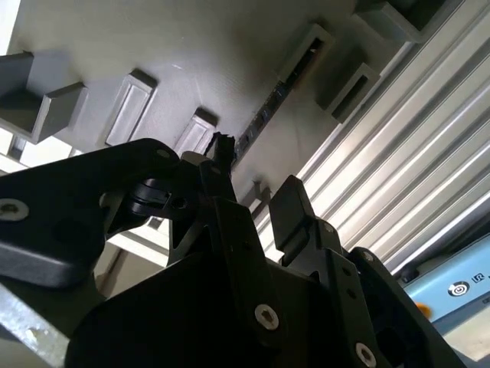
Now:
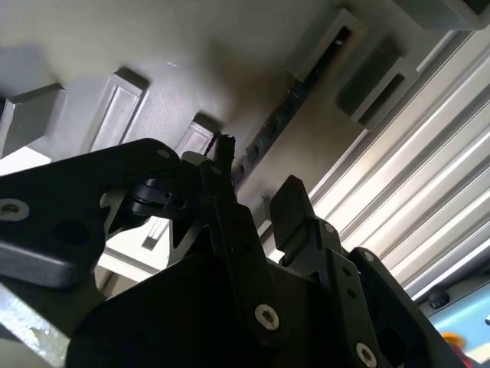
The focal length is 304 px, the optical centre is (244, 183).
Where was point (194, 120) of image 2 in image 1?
[195, 114]
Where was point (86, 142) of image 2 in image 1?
[104, 132]
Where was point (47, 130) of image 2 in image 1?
[71, 122]
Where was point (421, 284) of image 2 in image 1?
[396, 262]
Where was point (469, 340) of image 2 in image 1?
[435, 310]
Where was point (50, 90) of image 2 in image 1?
[75, 88]
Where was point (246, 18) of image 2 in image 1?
[239, 29]
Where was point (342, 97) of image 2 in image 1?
[319, 95]
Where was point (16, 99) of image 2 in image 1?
[50, 95]
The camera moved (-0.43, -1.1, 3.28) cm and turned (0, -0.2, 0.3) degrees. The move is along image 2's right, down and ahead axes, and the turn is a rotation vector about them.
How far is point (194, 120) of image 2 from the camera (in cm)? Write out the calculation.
Match in image 1: (195, 114)
Lens distortion: small
Without the rotation = (195, 114) rotated by (0, 0.2, -0.3) degrees = (196, 114)
Shift in y = 114 - 120 = -6 px, too small to triangulate
Depth by eye: about 17.1 cm
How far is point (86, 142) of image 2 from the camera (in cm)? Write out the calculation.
Match in image 1: (104, 132)
Lens distortion: small
Without the rotation = (104, 132) rotated by (0, 0.2, -0.3) degrees = (105, 133)
Shift in x = 105 - 86 = 19 px
Pixels from centre = 105 - 244 = -139 px
Depth = (focal length * move right - pixels from centre * move ahead) / shift = (304 * (-0.43) - (-139) * 3.28) / 19 = (-130.72 - (-455.92)) / 19 = 325.2 / 19 = 17.1 cm
